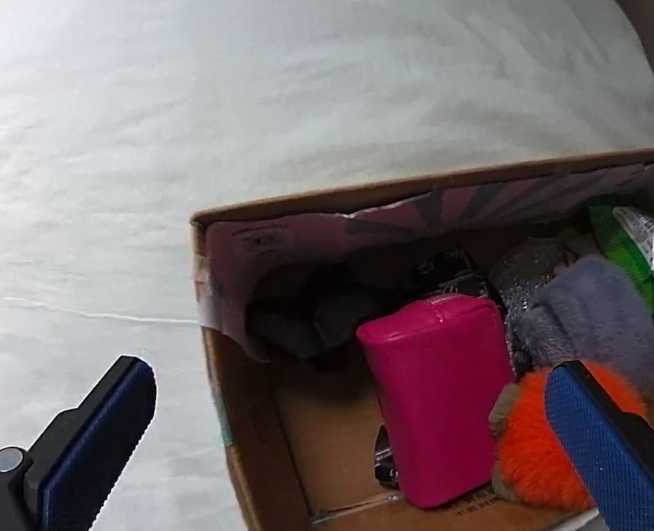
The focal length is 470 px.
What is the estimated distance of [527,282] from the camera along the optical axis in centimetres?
23.1

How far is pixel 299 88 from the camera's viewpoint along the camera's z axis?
26.1 centimetres

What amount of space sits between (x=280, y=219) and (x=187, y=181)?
0.305 ft

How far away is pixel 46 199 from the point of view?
227 millimetres

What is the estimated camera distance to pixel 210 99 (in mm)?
253

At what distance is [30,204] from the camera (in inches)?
8.88

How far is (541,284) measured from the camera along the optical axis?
228 mm

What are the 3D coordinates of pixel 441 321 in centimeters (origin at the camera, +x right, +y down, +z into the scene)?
(4.6, 2.3, 18.1)

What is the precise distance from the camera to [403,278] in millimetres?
236

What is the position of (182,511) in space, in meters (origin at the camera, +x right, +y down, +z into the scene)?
(-0.073, 0.123, 0.201)

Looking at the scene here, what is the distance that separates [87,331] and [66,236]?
0.053m

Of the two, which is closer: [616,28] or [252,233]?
[252,233]

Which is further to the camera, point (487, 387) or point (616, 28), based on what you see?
point (616, 28)

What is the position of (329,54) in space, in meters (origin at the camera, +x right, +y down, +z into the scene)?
(0.000, -0.132, 0.268)

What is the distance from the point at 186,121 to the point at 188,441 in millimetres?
173

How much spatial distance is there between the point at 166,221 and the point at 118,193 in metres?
0.034

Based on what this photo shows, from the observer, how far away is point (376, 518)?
0.632ft

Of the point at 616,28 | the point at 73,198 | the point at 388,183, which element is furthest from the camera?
the point at 616,28

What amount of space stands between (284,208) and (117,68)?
0.582 feet

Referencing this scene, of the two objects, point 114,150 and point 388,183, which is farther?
point 114,150

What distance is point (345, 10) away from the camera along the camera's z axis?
278 millimetres

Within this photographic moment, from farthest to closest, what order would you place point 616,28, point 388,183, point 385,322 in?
point 616,28 → point 385,322 → point 388,183

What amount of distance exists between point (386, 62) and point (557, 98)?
0.125m
